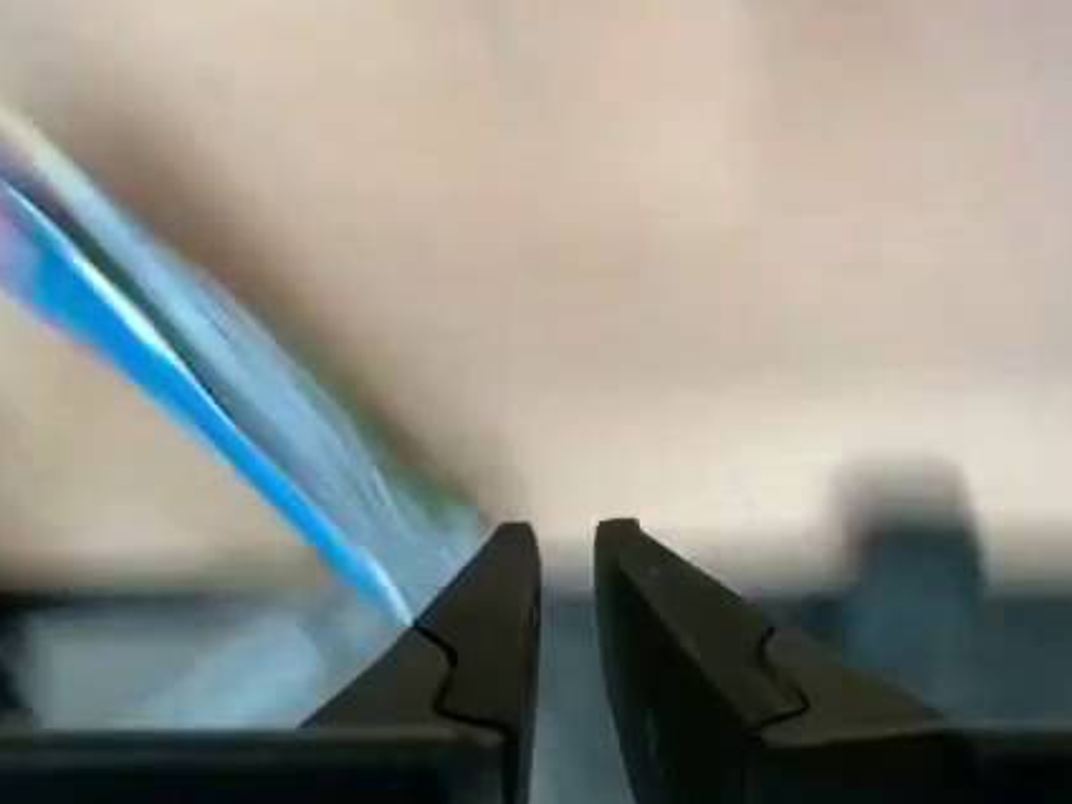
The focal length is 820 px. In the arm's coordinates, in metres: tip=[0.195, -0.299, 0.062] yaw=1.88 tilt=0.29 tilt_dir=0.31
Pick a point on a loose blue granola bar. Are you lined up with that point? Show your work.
Loose blue granola bar: at (175, 372)
Going straight down, the gripper lands at: (534, 285)
Error right in the image ≈ -0.070 m
Error up in the image ≈ -0.009 m
Image right, in the arm's axes = (cos(yaw), sin(yaw)) = (cos(1.88), sin(1.88)) = (-0.304, 0.953)
Image up, in the arm's axes = (-sin(yaw), cos(yaw)) = (-0.953, -0.304)
Move = error right × image right + error up × image up = -0.070 × (-0.304, 0.953) + (-0.009) × (-0.953, -0.304) = (0.030, -0.064) m
Target = tip + move = (0.195, -0.299) + (0.030, -0.064) = (0.225, -0.363) m
Distance to move = √(0.030² + (-0.064)²) = 0.071 m
Lined up (within 0.02 m)? 0.071 ≥ 0.02, so no
